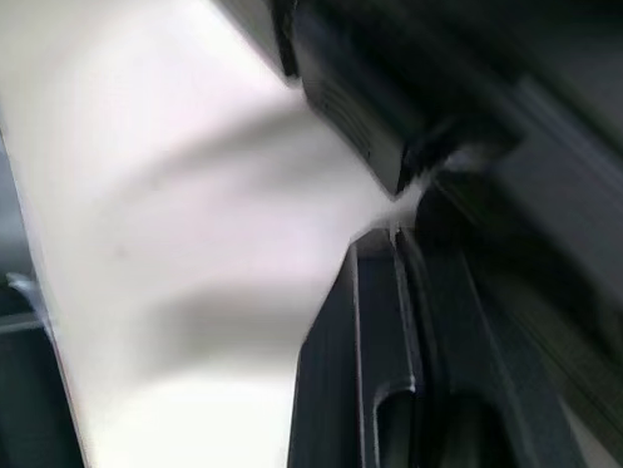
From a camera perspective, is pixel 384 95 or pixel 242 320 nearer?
pixel 384 95

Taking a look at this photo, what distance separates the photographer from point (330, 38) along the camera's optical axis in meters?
0.076

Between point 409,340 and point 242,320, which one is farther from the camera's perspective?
point 242,320

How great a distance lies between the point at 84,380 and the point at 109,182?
4.5 centimetres

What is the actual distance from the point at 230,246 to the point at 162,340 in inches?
0.94

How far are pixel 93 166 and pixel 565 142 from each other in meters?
0.105

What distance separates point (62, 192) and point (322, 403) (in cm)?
9.3

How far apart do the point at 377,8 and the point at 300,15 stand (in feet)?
0.046

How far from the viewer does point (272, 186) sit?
0.364 ft

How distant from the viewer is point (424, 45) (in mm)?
68

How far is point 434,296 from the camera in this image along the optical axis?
0.065 meters

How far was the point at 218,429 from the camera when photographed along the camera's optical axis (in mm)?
97

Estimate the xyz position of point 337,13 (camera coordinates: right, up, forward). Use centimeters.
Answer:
(0.4, 3.4, 7.3)

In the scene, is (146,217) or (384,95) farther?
(146,217)

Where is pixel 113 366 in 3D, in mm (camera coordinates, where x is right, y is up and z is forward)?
(-41, -28, 105)

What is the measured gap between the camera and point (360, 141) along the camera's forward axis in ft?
0.303

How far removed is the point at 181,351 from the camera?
103mm

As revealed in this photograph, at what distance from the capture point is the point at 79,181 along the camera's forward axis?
12.1 cm

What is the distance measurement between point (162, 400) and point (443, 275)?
0.211 ft

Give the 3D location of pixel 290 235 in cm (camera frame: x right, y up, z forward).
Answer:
(-0.5, 0.0, 10.7)

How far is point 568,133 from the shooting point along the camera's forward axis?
6.3cm
